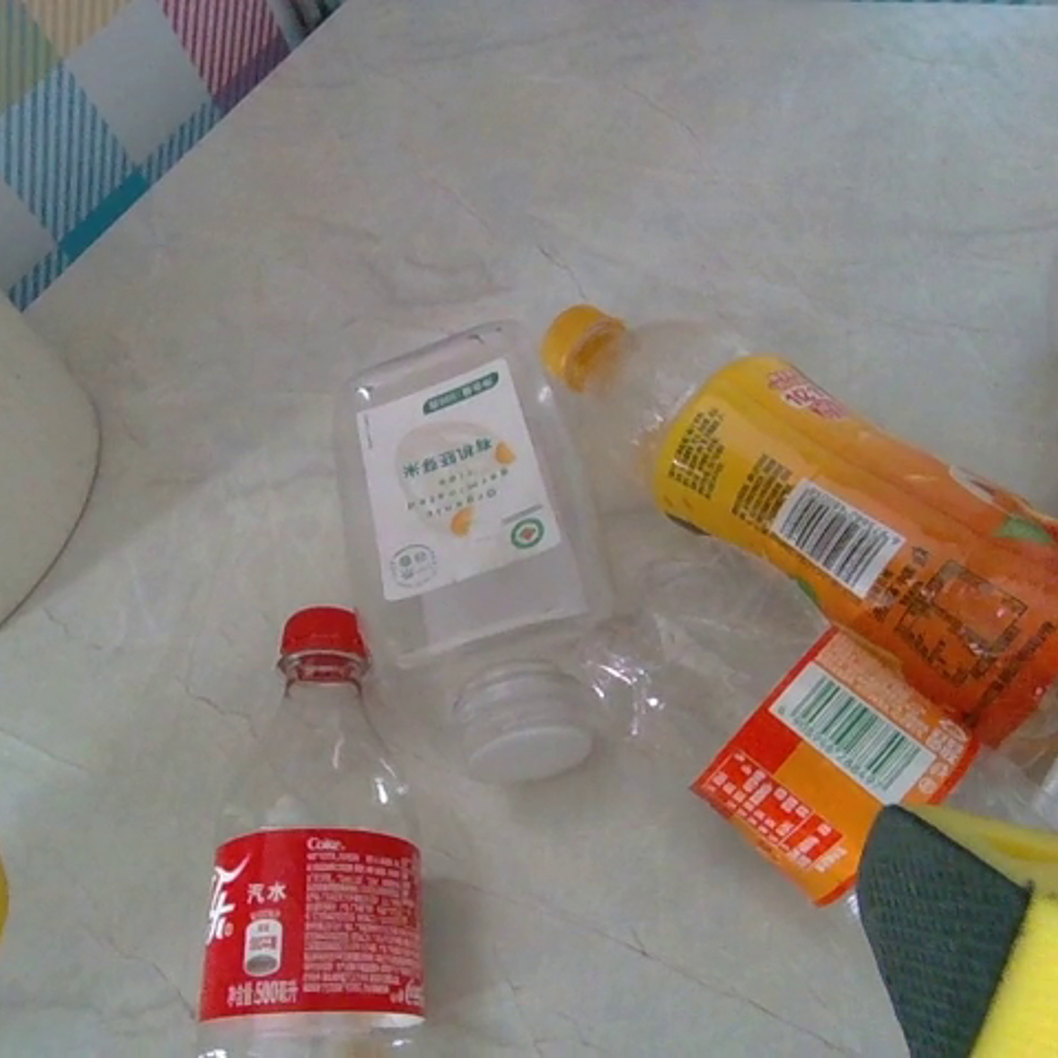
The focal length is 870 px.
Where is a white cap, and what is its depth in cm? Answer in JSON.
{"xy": [523, 710], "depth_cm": 25.0}
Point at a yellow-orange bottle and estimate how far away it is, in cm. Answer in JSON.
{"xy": [992, 600], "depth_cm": 20.6}
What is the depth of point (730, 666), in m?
0.21
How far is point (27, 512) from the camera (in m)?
0.41
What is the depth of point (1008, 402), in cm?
29.6
